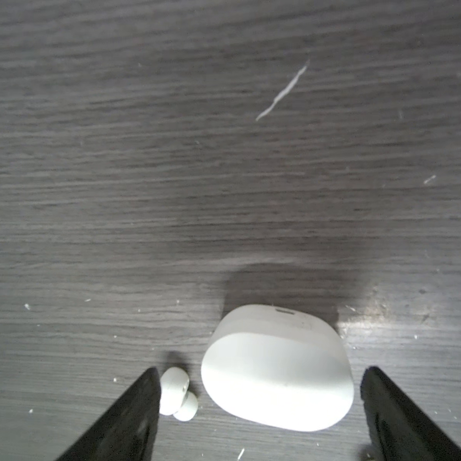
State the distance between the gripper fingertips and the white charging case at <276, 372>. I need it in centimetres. 0.7
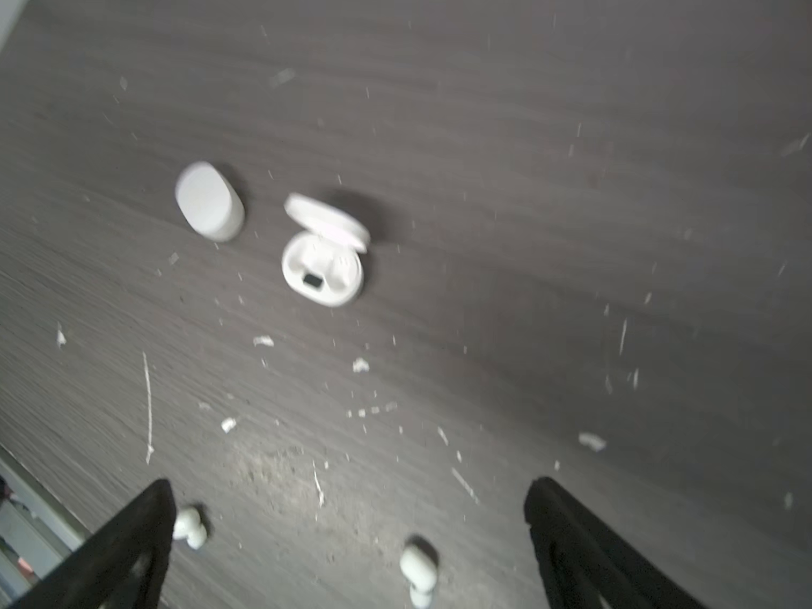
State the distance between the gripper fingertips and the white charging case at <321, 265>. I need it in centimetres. 16.6
